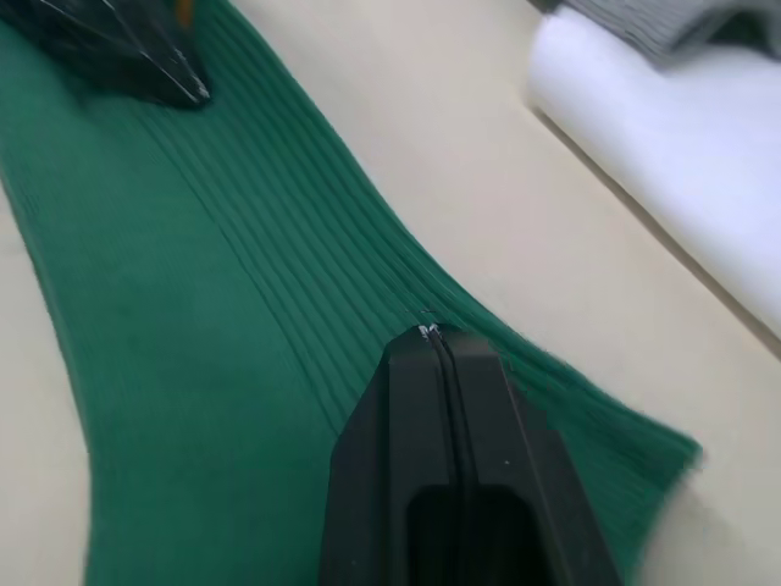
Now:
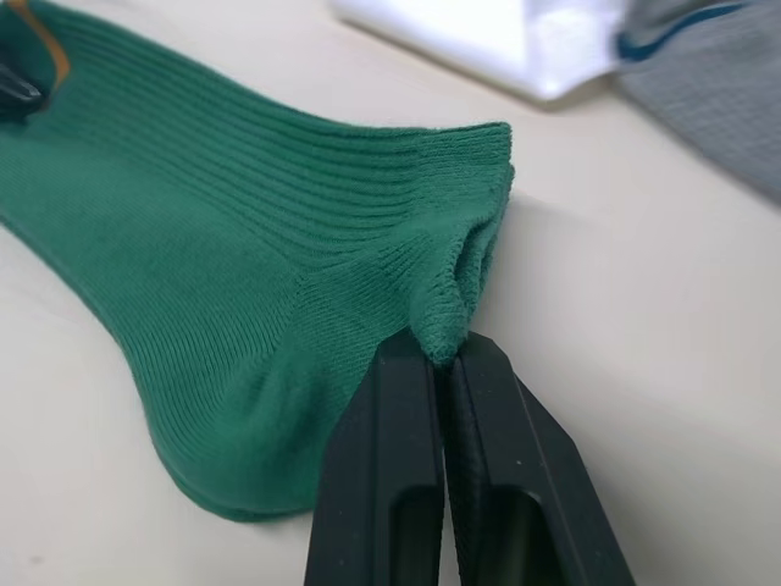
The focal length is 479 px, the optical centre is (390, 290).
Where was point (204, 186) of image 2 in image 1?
[325, 316]
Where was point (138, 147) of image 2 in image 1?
[251, 212]
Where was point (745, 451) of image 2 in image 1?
out of view
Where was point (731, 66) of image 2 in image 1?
out of view
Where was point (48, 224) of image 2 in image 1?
[106, 293]
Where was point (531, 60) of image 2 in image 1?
out of view
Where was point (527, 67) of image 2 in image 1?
out of view
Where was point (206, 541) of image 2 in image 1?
out of view
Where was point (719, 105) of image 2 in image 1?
out of view
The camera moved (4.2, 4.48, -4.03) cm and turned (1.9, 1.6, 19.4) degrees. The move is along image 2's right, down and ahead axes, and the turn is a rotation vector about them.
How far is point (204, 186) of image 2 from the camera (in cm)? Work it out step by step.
Same point in image 1: (325, 316)
Lens distortion: small
Corrected for the turn = (325, 316) rotated by (-1.9, -1.6, -19.4) degrees = (326, 354)
Shift in y = 354 - 186 = 168 px
Pixels from centre = 354 - 290 = 64 px
Depth = (focal length * move down - pixels from centre * move ahead) / shift = (479 * 4.48 - 64 * (-4.03)) / 168 = (2145.92 - (-257.92)) / 168 = 2403.84 / 168 = 14.3 cm
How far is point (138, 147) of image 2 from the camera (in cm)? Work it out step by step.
Same point in image 1: (251, 212)
Lens distortion: small
Corrected for the turn = (251, 212) rotated by (-1.9, -1.6, -19.4) degrees = (222, 280)
Shift in y = 280 - 147 = 133 px
Pixels from centre = 280 - 290 = -10 px
Depth = (focal length * move down - pixels from centre * move ahead) / shift = (479 * 4.48 - (-10) * (-4.03)) / 133 = (2145.92 - 40.3) / 133 = 2105.62 / 133 = 15.8 cm
